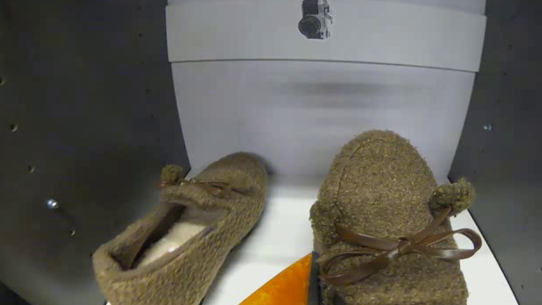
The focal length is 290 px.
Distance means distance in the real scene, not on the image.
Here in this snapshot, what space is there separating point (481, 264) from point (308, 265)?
17.7 centimetres

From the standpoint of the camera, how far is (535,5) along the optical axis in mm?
120

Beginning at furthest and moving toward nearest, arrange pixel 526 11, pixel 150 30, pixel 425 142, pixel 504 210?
pixel 425 142 > pixel 150 30 > pixel 504 210 > pixel 526 11

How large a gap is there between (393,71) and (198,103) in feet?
0.709

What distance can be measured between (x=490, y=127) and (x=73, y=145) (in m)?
0.358

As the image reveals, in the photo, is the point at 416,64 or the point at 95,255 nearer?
the point at 95,255

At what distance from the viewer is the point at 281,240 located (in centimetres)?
25.2

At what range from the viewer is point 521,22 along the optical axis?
14.5cm

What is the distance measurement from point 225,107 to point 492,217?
304 millimetres

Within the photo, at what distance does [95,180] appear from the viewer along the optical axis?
20.2 cm

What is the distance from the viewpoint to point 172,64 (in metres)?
0.300

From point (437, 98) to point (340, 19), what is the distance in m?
0.141

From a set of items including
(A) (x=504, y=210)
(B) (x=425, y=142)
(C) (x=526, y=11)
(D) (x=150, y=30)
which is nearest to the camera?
(C) (x=526, y=11)

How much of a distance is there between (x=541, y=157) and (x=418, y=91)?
0.513 feet

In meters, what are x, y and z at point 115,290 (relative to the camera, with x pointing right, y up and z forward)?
(-0.094, -0.091, 0.131)

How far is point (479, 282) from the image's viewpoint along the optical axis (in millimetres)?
169

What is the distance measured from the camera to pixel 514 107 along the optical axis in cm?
17.5

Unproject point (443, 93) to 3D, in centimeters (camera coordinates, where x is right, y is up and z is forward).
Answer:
(18.1, 7.2, 26.2)

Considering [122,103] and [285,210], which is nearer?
[122,103]

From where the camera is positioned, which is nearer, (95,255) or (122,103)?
(95,255)

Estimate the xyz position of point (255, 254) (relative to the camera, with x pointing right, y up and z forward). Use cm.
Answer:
(-1.6, -10.1, 23.8)

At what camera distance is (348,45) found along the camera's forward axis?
25.8cm

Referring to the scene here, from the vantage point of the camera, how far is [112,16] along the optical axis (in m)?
0.191
